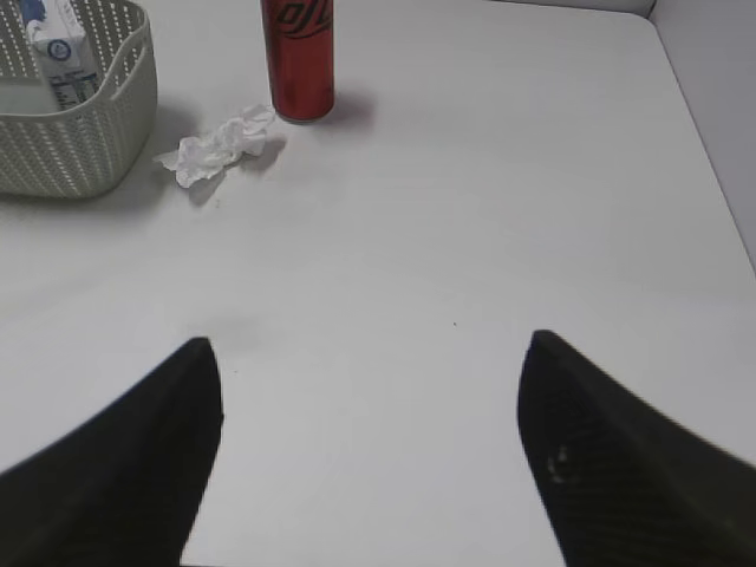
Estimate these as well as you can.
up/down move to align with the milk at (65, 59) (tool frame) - 3.2 centimeters up.
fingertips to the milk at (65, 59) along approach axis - 34.9 centimeters.
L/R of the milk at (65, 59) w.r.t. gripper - Left.
